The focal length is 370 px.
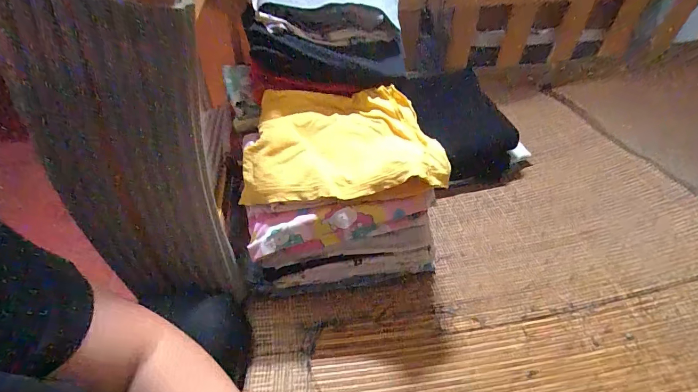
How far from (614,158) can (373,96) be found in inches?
19.64

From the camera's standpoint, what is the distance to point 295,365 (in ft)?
1.540

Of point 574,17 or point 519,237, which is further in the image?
point 574,17

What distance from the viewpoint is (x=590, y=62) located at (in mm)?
935

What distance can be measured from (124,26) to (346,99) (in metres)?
0.336

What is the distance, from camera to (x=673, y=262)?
54.2 cm

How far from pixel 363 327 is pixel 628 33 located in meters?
0.955

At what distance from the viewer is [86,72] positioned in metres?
0.268

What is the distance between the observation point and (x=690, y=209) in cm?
59.1

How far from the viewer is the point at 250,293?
1.664ft

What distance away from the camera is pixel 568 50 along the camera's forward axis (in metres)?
0.907

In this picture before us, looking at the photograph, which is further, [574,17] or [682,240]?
[574,17]

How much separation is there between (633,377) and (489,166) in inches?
14.95

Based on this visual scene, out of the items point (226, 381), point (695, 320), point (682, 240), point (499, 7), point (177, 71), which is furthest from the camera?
point (499, 7)

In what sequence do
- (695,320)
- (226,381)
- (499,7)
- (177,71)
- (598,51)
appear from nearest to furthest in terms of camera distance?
(177,71) → (226,381) → (695,320) → (499,7) → (598,51)

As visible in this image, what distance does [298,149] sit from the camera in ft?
1.643

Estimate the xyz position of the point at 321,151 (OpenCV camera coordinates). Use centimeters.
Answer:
(-3.8, -6.1, 50.8)

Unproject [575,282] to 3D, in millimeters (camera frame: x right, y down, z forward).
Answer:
(338, 128, 552)

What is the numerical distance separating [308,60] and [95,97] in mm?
316

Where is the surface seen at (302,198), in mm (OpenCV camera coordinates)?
(-57, 3, 451)

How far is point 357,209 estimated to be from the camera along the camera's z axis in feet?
1.507

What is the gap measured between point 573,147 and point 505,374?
49.7cm

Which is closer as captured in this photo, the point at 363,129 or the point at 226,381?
the point at 226,381
